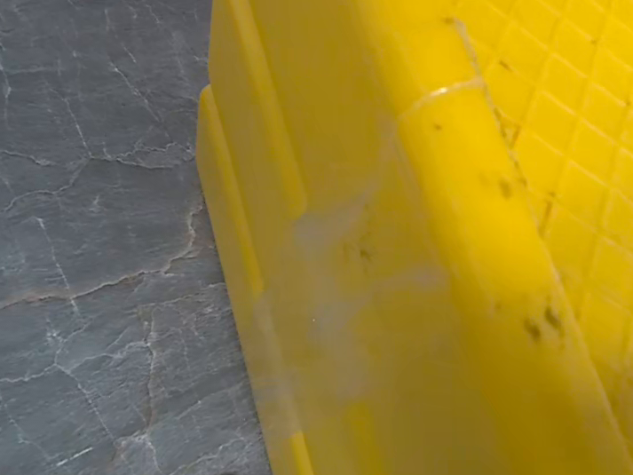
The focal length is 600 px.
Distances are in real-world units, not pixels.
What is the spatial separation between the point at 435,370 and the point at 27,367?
22.6cm

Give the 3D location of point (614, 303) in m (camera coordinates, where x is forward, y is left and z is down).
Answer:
(0.092, -0.049, 0.011)

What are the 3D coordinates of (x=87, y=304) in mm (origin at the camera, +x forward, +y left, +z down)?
(297, 89, 24)

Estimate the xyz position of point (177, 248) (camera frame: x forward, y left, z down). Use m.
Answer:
(0.311, 0.058, 0.003)

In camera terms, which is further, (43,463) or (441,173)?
(43,463)

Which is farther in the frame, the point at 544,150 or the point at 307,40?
the point at 307,40

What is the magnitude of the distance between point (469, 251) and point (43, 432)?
0.236 m

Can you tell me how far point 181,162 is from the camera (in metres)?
0.324

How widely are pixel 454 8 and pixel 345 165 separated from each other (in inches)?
1.42

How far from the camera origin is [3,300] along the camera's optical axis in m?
0.293

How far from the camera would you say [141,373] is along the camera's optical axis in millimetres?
293

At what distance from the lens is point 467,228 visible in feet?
0.290

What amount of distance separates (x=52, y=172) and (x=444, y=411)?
25.5 centimetres

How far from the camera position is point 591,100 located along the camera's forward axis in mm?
105

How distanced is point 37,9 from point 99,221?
107 mm

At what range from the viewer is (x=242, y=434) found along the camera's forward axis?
0.291m

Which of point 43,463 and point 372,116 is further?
point 43,463

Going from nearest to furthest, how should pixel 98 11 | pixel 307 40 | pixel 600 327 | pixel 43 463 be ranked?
pixel 600 327 → pixel 307 40 → pixel 43 463 → pixel 98 11

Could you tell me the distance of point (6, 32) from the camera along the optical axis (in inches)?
12.90

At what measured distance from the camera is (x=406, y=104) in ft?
0.310

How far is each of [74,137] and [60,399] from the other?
109 millimetres

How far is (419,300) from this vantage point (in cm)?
10.1

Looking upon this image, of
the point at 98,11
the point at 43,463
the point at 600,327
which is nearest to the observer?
the point at 600,327
